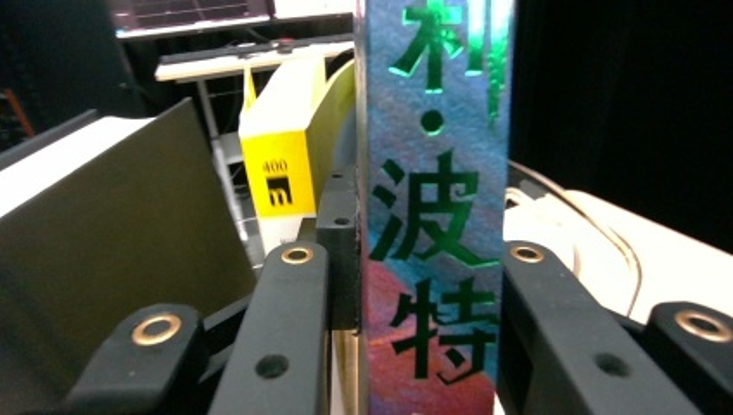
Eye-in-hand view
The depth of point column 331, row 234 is 8 centimeters.
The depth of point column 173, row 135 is 17 centimeters.
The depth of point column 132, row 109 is 130 centimeters.
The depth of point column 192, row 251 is 16 centimeters.
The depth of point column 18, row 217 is 8 centimeters.
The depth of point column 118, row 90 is 127 centimeters.
